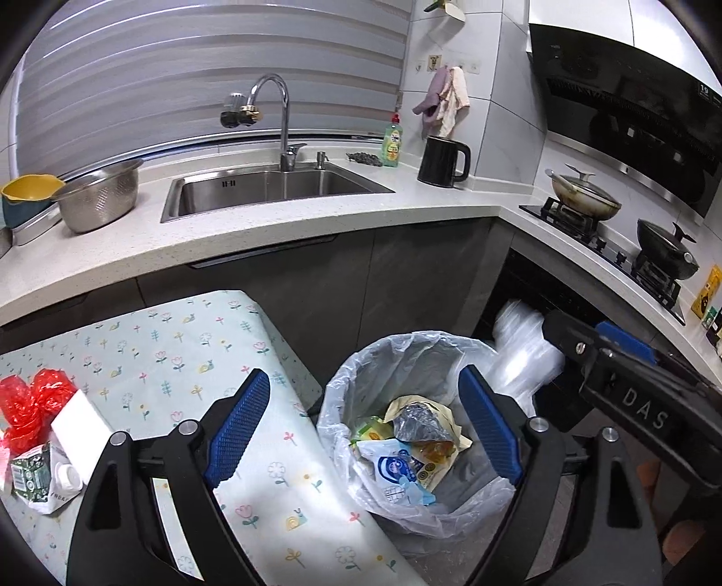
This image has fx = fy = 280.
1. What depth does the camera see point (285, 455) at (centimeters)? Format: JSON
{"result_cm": 22}
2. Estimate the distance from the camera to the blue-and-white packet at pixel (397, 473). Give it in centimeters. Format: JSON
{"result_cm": 31}
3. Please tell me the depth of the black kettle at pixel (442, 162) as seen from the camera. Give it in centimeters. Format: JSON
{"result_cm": 82}
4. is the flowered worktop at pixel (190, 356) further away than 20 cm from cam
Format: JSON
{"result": true}
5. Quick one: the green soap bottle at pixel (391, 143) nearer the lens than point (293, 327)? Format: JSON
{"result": false}
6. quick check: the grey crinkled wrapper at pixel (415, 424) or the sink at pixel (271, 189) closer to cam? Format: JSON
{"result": "grey crinkled wrapper"}
